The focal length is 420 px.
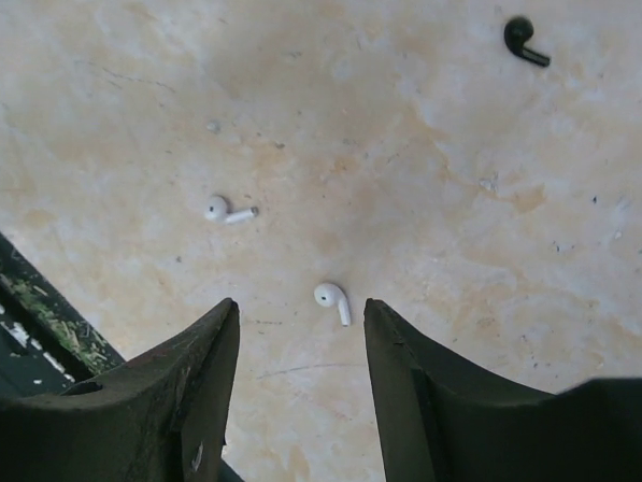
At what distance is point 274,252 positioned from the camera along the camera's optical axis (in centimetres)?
27.4

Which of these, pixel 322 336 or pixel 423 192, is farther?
pixel 322 336

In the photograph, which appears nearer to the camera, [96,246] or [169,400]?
[169,400]

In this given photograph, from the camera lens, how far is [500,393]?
6.8 cm

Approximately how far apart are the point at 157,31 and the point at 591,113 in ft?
0.853

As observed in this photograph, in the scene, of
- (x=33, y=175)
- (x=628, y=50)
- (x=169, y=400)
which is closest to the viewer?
(x=169, y=400)

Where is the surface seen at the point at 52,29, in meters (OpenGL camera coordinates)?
(-0.168, 0.132, -0.261)

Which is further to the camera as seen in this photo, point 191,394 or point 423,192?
point 423,192

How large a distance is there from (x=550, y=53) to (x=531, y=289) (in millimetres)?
138

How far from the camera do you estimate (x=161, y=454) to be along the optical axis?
6.7cm

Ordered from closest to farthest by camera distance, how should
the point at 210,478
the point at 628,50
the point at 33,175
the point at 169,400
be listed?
the point at 169,400 → the point at 210,478 → the point at 628,50 → the point at 33,175

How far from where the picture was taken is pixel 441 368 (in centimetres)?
8.5

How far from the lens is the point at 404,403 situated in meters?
0.088

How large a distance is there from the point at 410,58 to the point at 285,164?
0.095 metres

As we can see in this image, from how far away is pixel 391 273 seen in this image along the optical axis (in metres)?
0.269

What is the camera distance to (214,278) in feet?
0.922

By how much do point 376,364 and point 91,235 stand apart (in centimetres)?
24.1

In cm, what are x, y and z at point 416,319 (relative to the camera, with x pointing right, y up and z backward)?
(6.2, -5.1, -27.3)

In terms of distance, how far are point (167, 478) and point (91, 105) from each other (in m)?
0.264

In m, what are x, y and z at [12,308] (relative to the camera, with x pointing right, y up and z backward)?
(-0.227, -0.049, -0.303)

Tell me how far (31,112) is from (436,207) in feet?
0.880

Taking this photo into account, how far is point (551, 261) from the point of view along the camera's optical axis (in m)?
0.258

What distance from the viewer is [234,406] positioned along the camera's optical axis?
0.975ft
